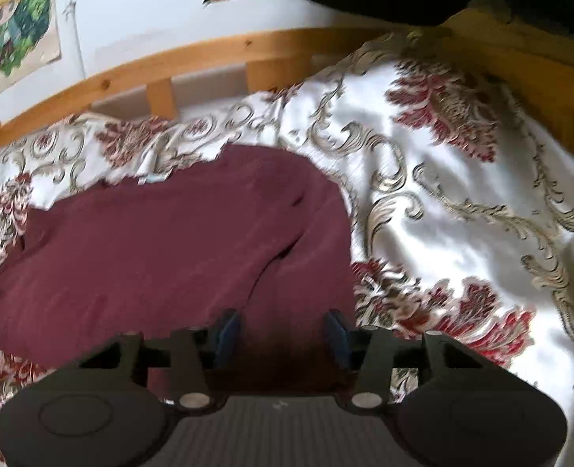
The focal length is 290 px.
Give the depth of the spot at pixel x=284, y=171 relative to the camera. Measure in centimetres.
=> 28.1 centimetres
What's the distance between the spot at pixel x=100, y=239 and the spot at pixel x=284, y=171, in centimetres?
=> 20.5 centimetres
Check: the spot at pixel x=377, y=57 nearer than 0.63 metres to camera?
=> yes
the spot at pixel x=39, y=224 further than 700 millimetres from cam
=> no
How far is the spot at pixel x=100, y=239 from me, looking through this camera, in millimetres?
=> 265 millimetres
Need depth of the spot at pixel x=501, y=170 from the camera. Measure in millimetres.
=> 236 millimetres
